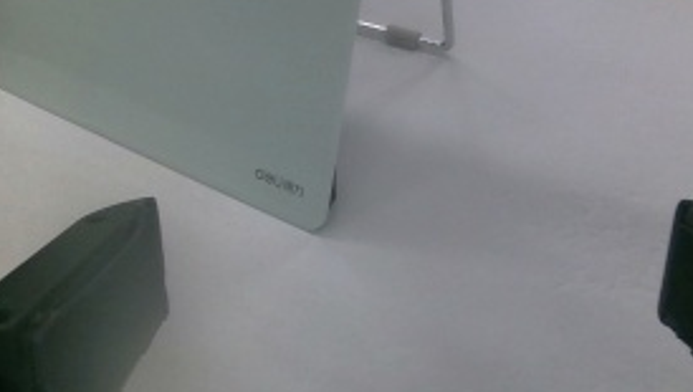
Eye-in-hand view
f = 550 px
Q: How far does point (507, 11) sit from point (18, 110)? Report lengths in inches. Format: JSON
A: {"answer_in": 10.5}
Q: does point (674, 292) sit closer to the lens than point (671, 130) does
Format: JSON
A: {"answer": true}
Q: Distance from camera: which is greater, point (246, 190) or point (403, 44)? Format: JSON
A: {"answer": "point (403, 44)"}
